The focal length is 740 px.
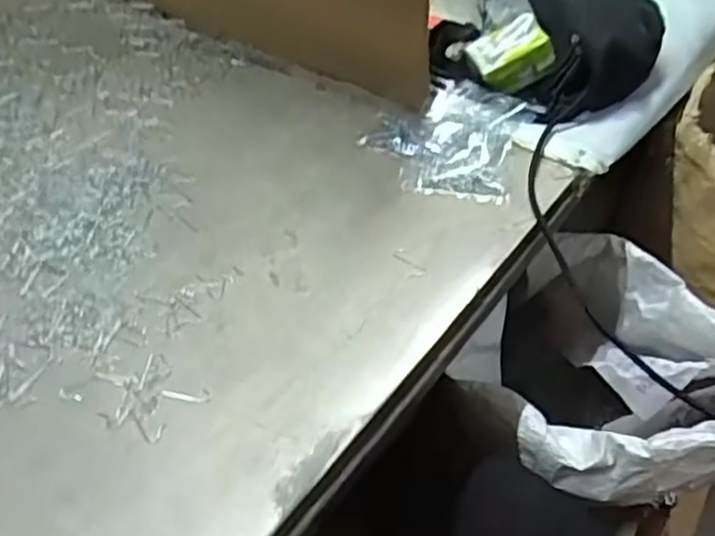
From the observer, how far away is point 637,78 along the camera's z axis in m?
0.805

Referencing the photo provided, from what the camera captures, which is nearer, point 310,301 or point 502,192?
point 310,301

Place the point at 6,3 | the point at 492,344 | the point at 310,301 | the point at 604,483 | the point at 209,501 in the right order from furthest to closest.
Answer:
the point at 6,3 → the point at 492,344 → the point at 604,483 → the point at 310,301 → the point at 209,501

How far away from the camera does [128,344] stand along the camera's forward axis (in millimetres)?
509

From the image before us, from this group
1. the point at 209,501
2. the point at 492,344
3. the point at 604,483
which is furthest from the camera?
the point at 492,344

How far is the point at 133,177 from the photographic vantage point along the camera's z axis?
648 millimetres

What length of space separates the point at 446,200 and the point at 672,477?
0.297m

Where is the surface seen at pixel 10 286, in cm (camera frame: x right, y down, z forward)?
(-24.2, 1.5, 55.2)

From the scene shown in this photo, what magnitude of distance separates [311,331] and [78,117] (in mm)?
346

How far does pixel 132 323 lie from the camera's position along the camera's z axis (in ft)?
1.723

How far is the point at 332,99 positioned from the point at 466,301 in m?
0.298

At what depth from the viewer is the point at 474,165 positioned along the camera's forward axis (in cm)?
65.8

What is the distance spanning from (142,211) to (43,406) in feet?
0.653

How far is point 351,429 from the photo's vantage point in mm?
452

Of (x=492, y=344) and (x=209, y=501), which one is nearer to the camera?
(x=209, y=501)

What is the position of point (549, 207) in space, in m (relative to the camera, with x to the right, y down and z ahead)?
(0.165, -0.051, 0.633)

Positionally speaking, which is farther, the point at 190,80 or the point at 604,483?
the point at 190,80

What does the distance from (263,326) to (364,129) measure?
26.2 centimetres

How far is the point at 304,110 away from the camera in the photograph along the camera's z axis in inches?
28.84

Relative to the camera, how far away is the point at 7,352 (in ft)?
1.644

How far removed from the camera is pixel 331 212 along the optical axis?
0.626 m

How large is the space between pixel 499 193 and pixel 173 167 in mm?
277

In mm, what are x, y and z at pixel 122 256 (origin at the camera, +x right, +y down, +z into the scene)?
(-172, -7, 574)
